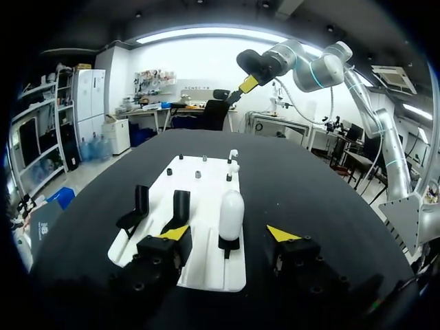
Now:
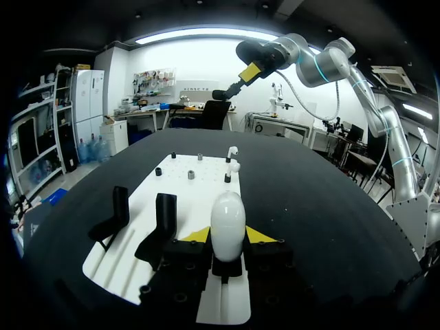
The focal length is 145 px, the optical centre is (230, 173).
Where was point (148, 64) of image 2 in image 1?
[149, 63]
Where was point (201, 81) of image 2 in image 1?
[201, 80]
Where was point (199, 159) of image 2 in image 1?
[203, 160]
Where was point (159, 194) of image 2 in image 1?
[175, 191]
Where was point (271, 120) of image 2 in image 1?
[271, 119]
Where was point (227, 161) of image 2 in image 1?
[229, 163]
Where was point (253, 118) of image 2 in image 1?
[253, 117]
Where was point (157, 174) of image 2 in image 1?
[168, 174]
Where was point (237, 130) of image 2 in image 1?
[238, 129]
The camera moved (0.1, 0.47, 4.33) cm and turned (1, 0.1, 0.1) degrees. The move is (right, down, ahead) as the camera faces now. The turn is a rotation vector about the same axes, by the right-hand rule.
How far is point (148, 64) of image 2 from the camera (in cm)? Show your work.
Same point in image 1: (149, 63)
Lens distortion: too large to triangulate
Depth by eye ~ 227.8 cm
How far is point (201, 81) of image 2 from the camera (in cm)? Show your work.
Same point in image 1: (201, 80)
Lens distortion: too large to triangulate
Depth by eye ~ 254.8 cm
